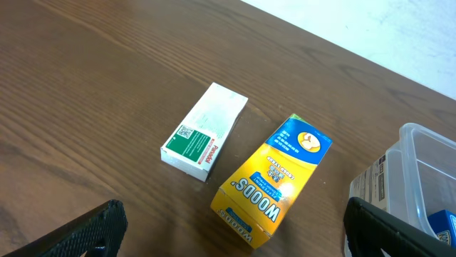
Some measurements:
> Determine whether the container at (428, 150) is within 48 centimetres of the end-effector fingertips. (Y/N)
Y
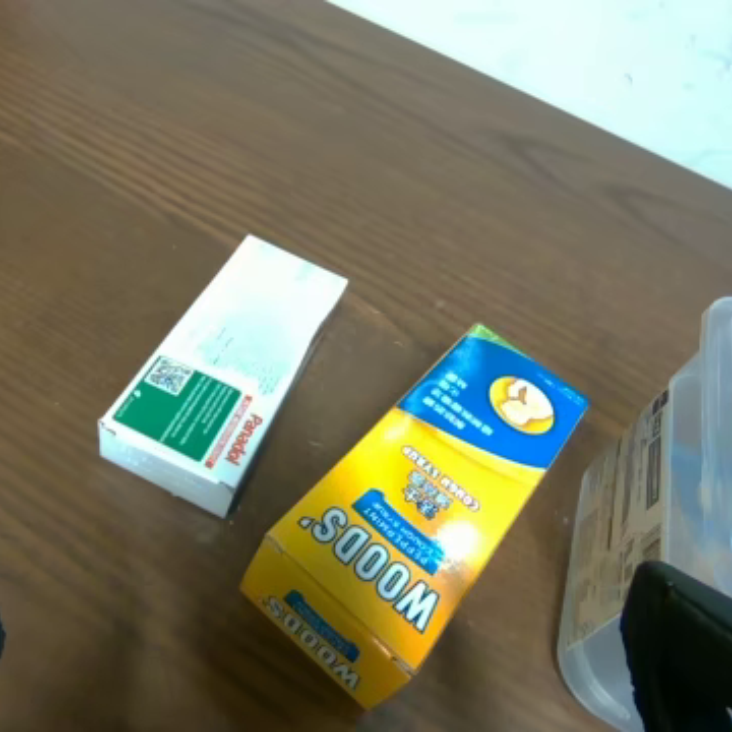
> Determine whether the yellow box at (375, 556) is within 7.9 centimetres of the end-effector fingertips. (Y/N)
N
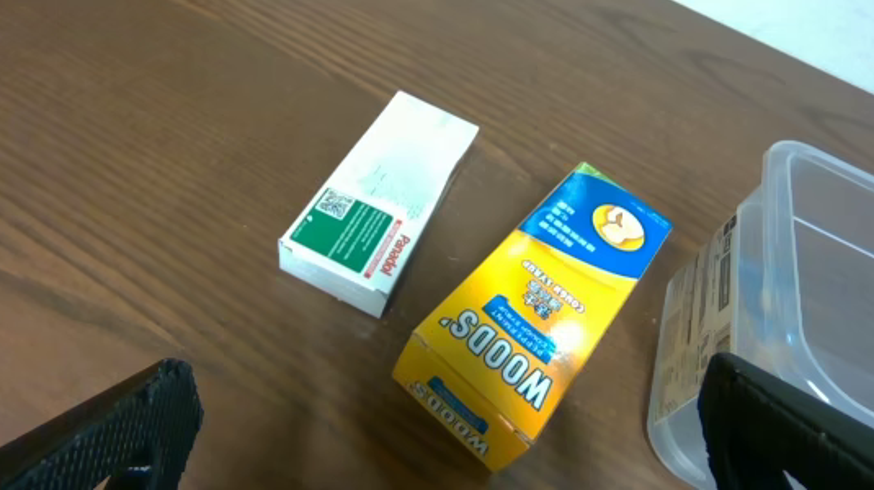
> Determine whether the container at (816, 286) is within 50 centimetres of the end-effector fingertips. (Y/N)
Y
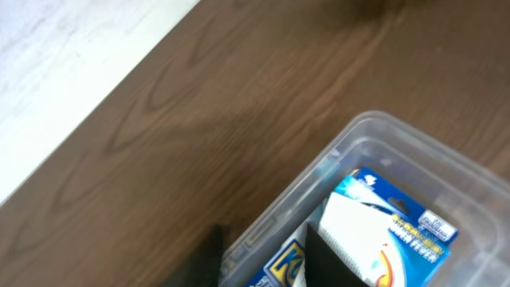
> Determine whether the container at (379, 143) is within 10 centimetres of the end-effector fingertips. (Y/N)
N
